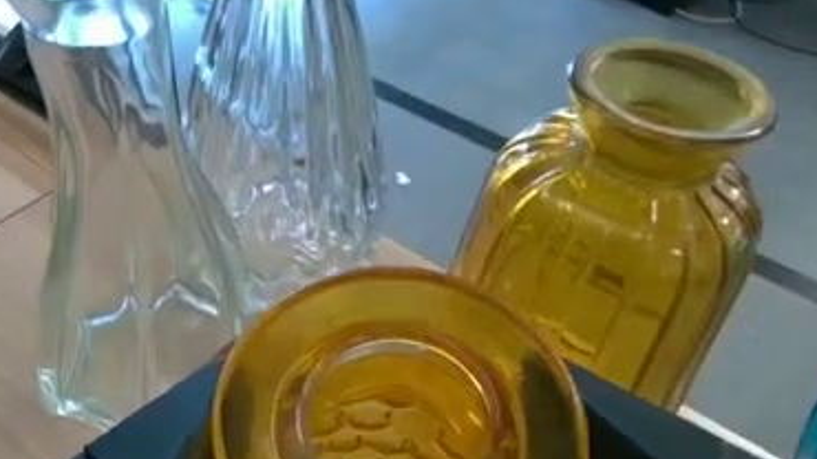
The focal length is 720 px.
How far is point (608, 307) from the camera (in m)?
0.143
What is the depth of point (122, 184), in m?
0.161
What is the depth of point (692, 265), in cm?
13.8
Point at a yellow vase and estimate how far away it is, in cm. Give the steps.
Position in the image: (610, 237)
Edge pixels: (514, 140), (751, 263)
Apparent size = √((751 − 514)² + (263 − 140)²) = 267 px
Physical size ≈ 5.3 cm
Distance from the camera = focal length × physical size ÷ apparent size = 720 × 5.3 ÷ 267 = 14.3 cm
